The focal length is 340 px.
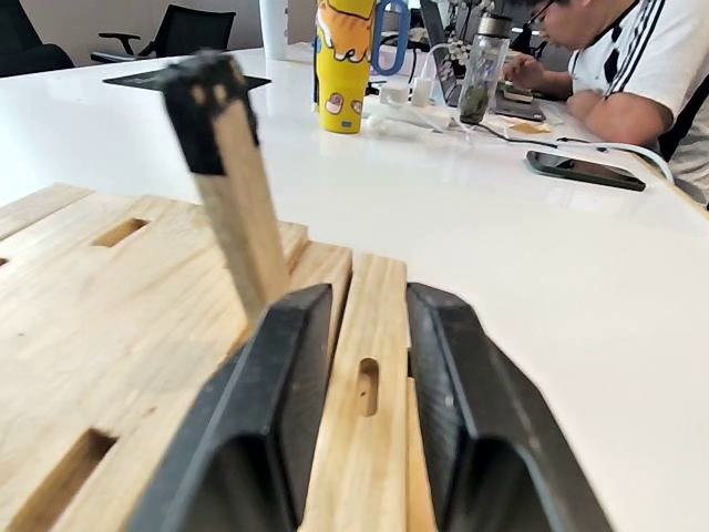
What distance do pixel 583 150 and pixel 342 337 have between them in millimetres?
673

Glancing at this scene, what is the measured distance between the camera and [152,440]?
0.120 metres

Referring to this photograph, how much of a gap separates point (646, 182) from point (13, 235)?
28.50 inches

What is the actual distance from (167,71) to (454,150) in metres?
0.515

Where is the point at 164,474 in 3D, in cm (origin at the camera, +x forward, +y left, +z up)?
(5.0, 2.9, -2.9)

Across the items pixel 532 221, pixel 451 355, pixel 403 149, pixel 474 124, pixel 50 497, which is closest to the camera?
pixel 451 355

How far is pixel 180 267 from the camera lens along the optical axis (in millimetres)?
196

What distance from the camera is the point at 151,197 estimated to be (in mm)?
255

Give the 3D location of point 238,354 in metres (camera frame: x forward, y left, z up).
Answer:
(0.066, 0.024, -0.014)

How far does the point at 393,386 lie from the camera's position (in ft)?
0.503

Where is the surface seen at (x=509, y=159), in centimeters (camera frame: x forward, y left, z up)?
(52.4, -23.2, 19.1)

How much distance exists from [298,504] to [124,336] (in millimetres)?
130

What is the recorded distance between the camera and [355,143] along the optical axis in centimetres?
50.3

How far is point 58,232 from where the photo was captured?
0.698ft

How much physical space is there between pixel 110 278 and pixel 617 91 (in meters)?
0.948

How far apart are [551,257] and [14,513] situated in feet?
1.164

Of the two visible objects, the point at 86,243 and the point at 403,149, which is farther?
the point at 403,149

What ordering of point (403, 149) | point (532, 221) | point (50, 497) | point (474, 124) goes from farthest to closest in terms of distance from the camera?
point (474, 124) > point (403, 149) > point (532, 221) > point (50, 497)

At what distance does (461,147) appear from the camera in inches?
21.29

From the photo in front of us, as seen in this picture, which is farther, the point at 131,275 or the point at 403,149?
the point at 403,149

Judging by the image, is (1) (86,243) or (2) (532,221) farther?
(2) (532,221)

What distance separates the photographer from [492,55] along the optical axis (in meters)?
0.598

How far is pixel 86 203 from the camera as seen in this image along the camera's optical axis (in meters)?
0.244
